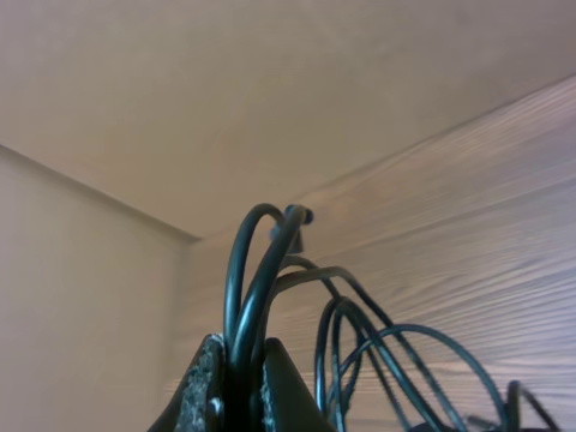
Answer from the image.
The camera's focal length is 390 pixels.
Point (24, 329) is how far from the camera? Reply in plain English. The picture puts point (24, 329) at a depth of 781mm.
So which is further, point (429, 29) or point (139, 342)? Reply in plain English. From the camera's viewpoint, the farther of point (429, 29) and point (139, 342) is point (139, 342).
Distance of point (168, 106) from the lens? Reply in plain English. In this image, the depth of point (168, 106) is roughly 659mm.
Given 1000mm, is point (63, 156) nearer the camera than that? yes
Which has the larger distance to the camera, point (167, 287) or point (267, 358)? Reply in plain English. Of the pair point (167, 287) and point (267, 358), the one farther out is point (167, 287).
how far is point (168, 106) from point (24, 329) in real life
Reply in plain English. A string stretched from point (24, 329) to point (168, 106) would measure 572mm.
